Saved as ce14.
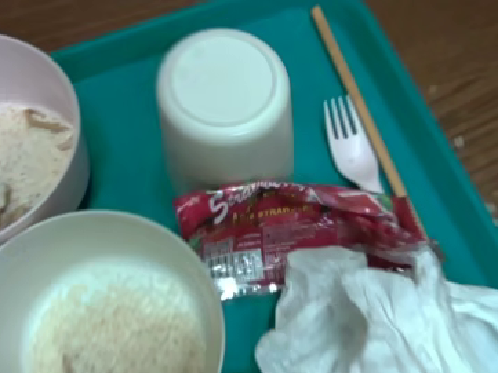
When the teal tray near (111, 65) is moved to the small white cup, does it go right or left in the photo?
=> Right
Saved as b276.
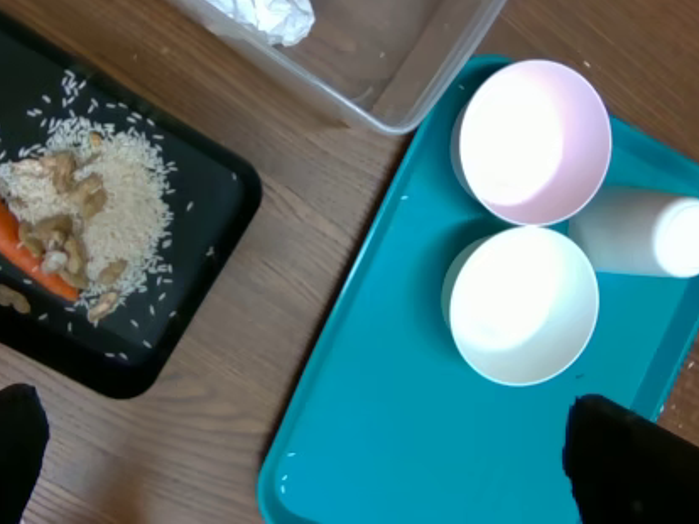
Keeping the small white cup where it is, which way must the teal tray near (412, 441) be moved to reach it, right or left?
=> Right
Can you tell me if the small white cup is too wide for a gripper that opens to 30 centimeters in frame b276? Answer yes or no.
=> No
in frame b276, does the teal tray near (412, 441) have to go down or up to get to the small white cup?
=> Up
